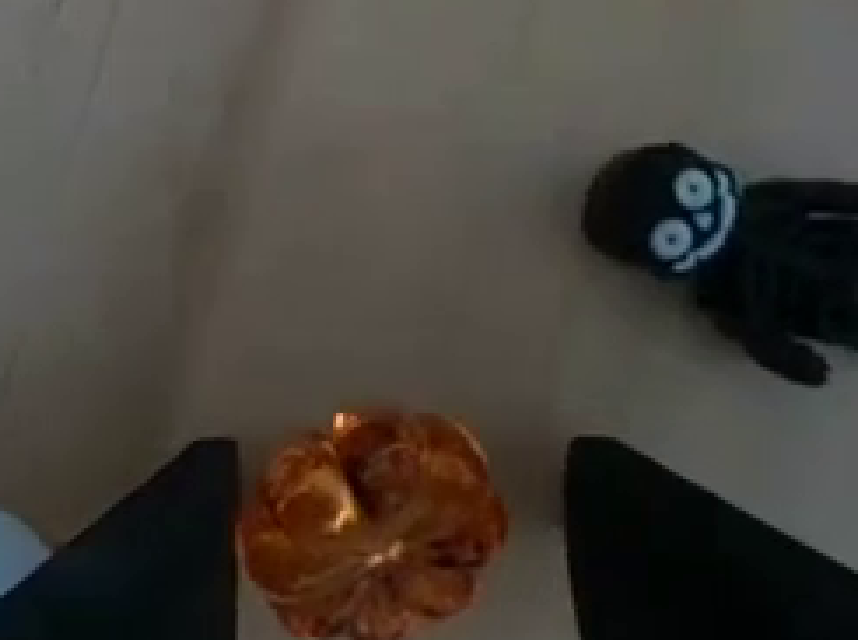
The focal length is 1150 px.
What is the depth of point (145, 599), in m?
0.073
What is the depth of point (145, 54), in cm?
10.1
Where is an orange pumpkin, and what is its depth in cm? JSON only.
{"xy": [372, 526], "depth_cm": 9.8}
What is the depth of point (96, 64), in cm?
10.0
